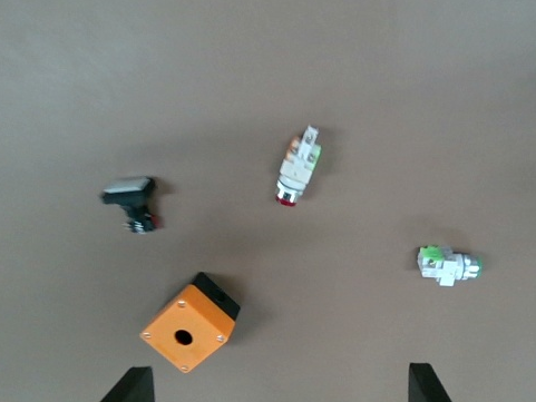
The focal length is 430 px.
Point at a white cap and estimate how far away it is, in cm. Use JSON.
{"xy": [132, 202], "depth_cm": 46.6}
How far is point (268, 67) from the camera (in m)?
0.43
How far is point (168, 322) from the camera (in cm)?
48.2
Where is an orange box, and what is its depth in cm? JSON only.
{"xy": [189, 322], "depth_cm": 47.8}
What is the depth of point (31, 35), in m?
0.44
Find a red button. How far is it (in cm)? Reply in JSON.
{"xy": [300, 165], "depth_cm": 42.8}
